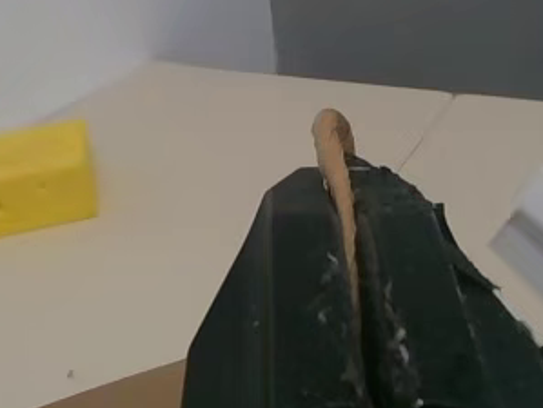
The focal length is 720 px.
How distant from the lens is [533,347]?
0.211 ft

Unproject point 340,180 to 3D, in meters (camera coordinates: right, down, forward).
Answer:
(0.008, -0.003, 0.083)

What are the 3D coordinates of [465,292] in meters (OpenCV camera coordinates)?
(0.018, 0.008, 0.067)

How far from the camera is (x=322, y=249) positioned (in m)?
0.07

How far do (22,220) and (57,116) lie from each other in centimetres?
22.9

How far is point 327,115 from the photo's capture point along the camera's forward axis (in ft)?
0.35

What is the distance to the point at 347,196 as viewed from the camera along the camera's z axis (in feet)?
0.26

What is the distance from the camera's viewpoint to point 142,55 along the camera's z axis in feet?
2.79

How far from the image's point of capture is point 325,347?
62 mm

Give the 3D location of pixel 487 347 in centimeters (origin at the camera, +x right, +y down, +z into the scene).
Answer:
(1.9, 1.2, 6.3)

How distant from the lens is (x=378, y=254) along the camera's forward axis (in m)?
0.07

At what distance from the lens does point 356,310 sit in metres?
0.07

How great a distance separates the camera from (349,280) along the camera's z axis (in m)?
0.07
